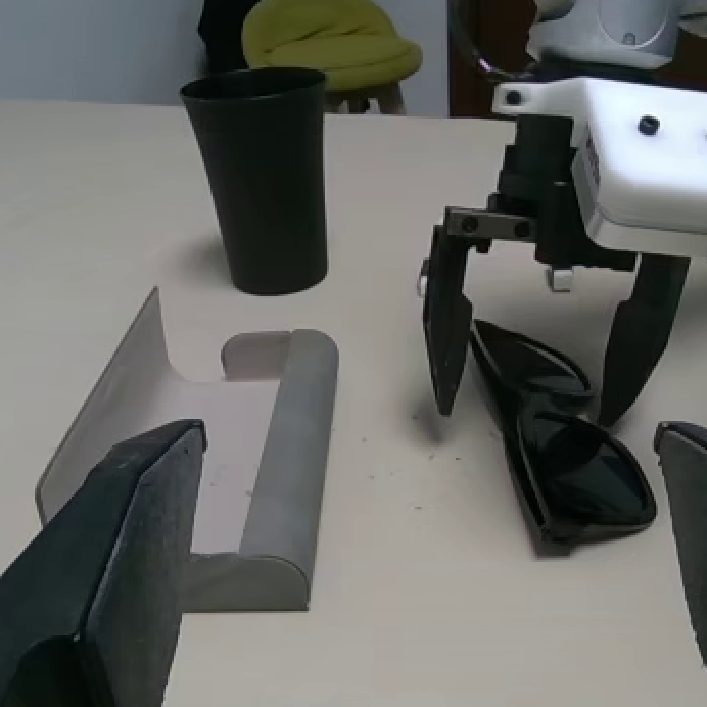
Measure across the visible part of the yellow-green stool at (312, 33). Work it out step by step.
Physical span ~ 36.4 cm
Endpoints: (259, 4), (400, 82)
Span in the image = sqrt((400 - 259)**2 + (82 - 4)**2) = 161 px
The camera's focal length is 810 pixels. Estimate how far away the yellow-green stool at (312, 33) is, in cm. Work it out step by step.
Distance = focal length * physical span / span in the image = 810 * 36.4 / 161 = 183.1 cm
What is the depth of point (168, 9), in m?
2.198
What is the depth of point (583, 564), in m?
0.278
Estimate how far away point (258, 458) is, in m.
0.343
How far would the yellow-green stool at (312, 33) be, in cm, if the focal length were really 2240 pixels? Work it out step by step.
Distance = focal length * physical span / span in the image = 2240 * 36.4 / 161 = 506.4 cm
